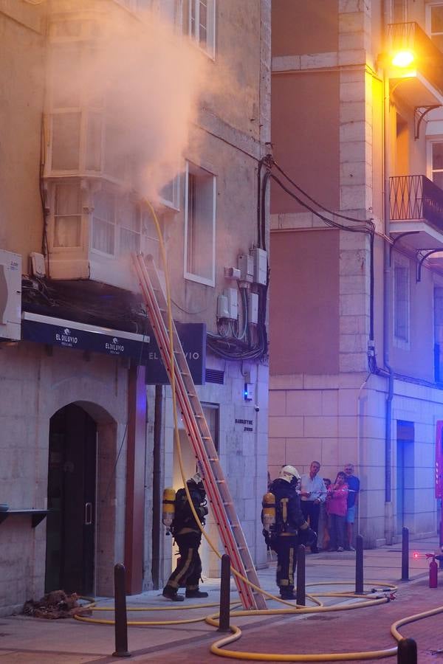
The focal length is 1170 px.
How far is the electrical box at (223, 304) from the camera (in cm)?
1750.0
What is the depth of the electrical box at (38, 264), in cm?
1335.2
